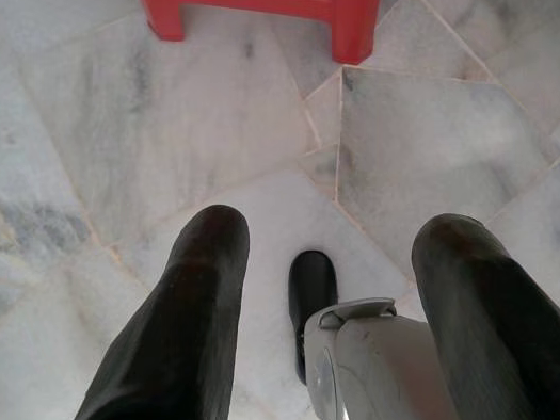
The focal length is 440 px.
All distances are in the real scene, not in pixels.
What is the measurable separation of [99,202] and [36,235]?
10.7 centimetres

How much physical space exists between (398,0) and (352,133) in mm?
229

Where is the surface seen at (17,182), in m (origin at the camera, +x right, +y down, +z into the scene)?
(-0.401, -0.041, 0.688)

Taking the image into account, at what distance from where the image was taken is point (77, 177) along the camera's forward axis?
26.93 inches

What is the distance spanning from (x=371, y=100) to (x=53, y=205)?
0.514 m

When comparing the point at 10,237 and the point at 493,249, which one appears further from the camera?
the point at 10,237

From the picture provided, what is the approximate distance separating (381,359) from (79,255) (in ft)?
1.931

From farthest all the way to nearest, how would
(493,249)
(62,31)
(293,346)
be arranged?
(62,31)
(293,346)
(493,249)

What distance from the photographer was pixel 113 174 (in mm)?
682

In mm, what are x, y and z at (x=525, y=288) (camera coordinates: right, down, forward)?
(41, 13, 71)

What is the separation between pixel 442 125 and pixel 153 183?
45.6 cm

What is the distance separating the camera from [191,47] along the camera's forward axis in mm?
694

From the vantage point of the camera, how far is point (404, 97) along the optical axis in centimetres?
67.9

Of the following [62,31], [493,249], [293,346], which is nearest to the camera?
[493,249]

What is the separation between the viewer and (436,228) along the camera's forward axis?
9.8 cm

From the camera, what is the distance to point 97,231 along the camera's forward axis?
0.675m

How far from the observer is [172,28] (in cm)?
65.6

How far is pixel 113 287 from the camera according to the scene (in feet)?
2.190

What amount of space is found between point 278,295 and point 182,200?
0.205 m

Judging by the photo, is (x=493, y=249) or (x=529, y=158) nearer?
(x=493, y=249)

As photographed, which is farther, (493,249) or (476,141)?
(476,141)

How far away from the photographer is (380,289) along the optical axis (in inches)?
25.77

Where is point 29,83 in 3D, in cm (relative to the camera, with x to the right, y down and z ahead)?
(-38.9, -19.6, 70.1)
